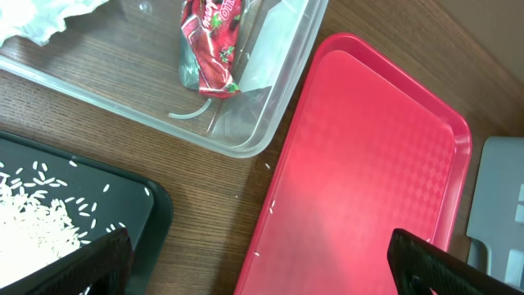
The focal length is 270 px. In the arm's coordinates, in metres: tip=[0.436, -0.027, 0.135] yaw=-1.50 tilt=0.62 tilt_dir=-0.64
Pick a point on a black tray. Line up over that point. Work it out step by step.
Black tray: pixel (151, 236)
Where the gripper would land: (188, 187)
Gap right in the picture: about -0.029 m
Gap up in the picture: about -0.037 m
Picture right, in the arm's axes = (cos(yaw), sin(yaw)) = (cos(-1.50), sin(-1.50)) = (0.071, -0.997)
Picture up, in the arm's axes = (-sin(yaw), cos(yaw)) = (0.997, 0.071)
Move = gap right * picture right + gap up * picture up = -0.029 * (0.071, -0.997) + (-0.037) * (0.997, 0.071) = (-0.039, 0.026) m
New position = tip + move = (0.436, -0.027) + (-0.039, 0.026) = (0.397, -0.001) m
Distance to move = sqrt((-0.039)^2 + 0.026^2) = 0.047 m
Lined up before moving (within 0.02 m)? 0.047 >= 0.02, so no
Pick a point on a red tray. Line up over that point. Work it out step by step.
Red tray: pixel (370, 173)
Where the gripper would land: (188, 187)
Gap right in the picture: about 0.212 m
Gap up in the picture: about 0.006 m
Picture right, in the arm's axes = (cos(yaw), sin(yaw)) = (cos(-1.50), sin(-1.50)) = (0.071, -0.997)
Picture up, in the arm's axes = (-sin(yaw), cos(yaw)) = (0.997, 0.071)
Move = gap right * picture right + gap up * picture up = 0.212 * (0.071, -0.997) + 0.006 * (0.997, 0.071) = (0.021, -0.211) m
New position = tip + move = (0.436, -0.027) + (0.021, -0.211) = (0.457, -0.238) m
Distance to move = sqrt(0.021^2 + (-0.211)^2) = 0.212 m
Lined up before moving (within 0.02 m)? 0.212 >= 0.02, so no
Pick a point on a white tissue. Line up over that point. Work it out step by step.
White tissue: pixel (31, 17)
Where the gripper would land: (188, 187)
Gap right in the picture: about -0.097 m
Gap up in the picture: about 0.108 m
Picture right, in the arm's axes = (cos(yaw), sin(yaw)) = (cos(-1.50), sin(-1.50)) = (0.071, -0.997)
Picture up, in the arm's axes = (-sin(yaw), cos(yaw)) = (0.997, 0.071)
Move = gap right * picture right + gap up * picture up = -0.097 * (0.071, -0.997) + 0.108 * (0.997, 0.071) = (0.101, 0.104) m
New position = tip + move = (0.436, -0.027) + (0.101, 0.104) = (0.537, 0.077) m
Distance to move = sqrt(0.101^2 + 0.104^2) = 0.145 m
Lined up before moving (within 0.02 m)? 0.145 >= 0.02, so no
